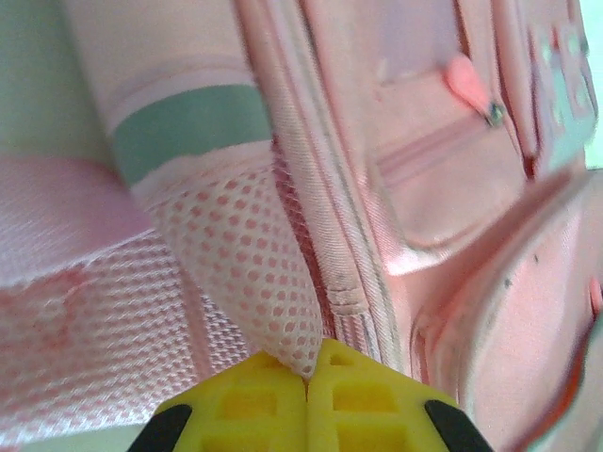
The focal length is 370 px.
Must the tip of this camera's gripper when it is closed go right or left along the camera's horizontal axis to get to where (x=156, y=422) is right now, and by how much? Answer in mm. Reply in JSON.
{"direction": "left", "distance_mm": 25}

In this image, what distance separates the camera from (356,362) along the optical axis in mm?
79

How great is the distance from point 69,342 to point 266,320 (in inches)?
1.91

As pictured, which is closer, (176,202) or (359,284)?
(176,202)

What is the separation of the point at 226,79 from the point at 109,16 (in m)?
0.025

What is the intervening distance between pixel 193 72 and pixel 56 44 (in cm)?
4.0

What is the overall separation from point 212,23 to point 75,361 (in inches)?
3.20

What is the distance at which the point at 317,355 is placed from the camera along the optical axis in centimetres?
8.3

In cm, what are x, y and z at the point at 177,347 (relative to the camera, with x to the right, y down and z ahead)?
(-3.3, 3.2, 9.7)

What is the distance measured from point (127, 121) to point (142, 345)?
5.4 centimetres

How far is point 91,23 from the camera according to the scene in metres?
0.072

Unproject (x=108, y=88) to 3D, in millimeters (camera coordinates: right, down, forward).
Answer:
(-39, -27, 73)

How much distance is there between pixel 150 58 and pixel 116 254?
4.6cm

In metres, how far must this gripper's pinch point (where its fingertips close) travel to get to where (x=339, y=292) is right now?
0.025

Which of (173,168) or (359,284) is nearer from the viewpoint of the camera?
(173,168)

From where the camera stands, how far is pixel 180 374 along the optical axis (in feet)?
0.320

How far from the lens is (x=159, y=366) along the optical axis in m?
0.094

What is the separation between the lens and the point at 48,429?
8.1 centimetres

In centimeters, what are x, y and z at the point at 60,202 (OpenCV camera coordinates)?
(-5.5, -0.5, 8.3)

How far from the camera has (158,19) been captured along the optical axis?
0.235 ft

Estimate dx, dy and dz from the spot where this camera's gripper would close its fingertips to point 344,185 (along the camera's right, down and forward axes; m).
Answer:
(0.011, -0.046, 0.013)

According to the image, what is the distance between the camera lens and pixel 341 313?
0.371ft

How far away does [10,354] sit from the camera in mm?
78
